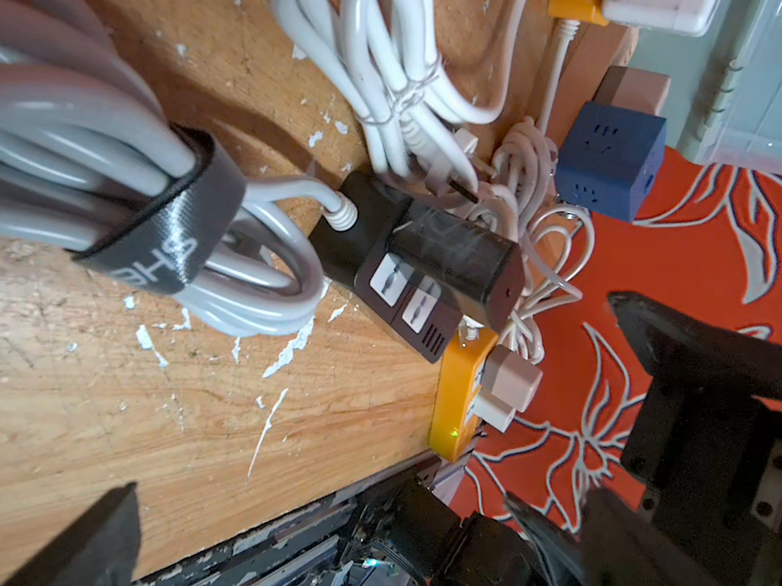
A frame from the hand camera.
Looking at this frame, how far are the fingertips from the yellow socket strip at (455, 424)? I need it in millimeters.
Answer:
388 millimeters
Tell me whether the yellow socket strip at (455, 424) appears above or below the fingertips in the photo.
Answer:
above
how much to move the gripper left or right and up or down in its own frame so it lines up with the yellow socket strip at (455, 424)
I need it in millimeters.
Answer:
right: 99 millimeters, down: 262 millimeters
